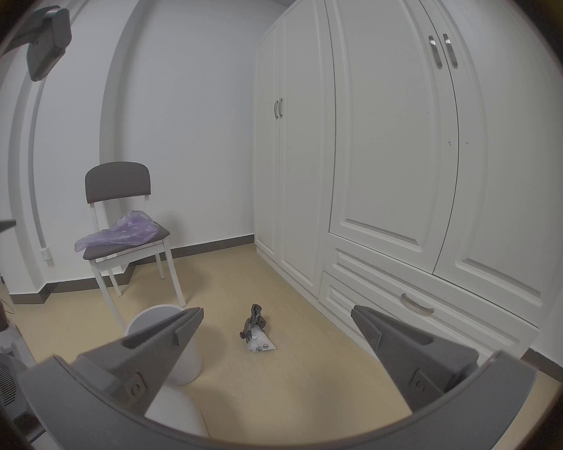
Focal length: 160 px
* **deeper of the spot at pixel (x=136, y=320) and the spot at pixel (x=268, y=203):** spot at pixel (x=268, y=203)
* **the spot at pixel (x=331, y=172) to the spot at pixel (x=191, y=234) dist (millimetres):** 1213
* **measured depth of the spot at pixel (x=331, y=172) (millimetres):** 593
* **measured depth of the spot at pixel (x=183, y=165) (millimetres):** 1104
